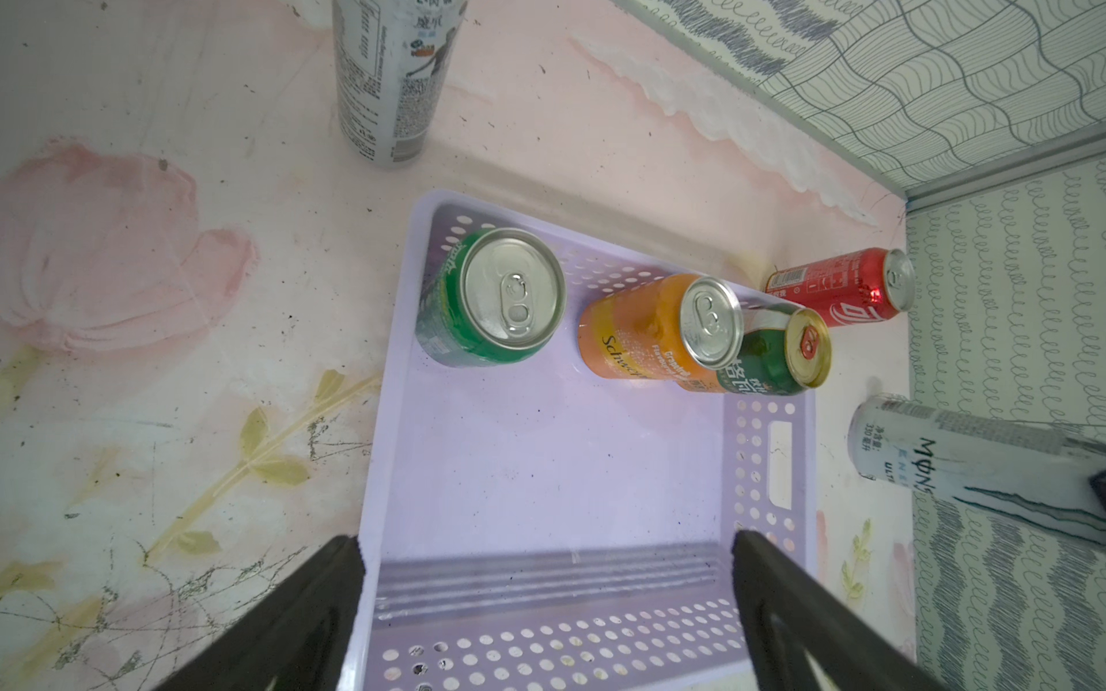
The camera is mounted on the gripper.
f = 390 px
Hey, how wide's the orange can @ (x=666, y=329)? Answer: It measures about 60 millimetres.
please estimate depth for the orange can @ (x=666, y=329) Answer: It's roughly 234 millimetres from the lens.
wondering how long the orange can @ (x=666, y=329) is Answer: That's around 118 millimetres.
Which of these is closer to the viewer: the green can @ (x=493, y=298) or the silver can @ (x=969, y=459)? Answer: The green can, it seems.
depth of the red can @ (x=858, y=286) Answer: Depth: 353 millimetres.
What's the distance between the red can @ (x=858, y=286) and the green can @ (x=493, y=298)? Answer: That's roughly 354 millimetres.
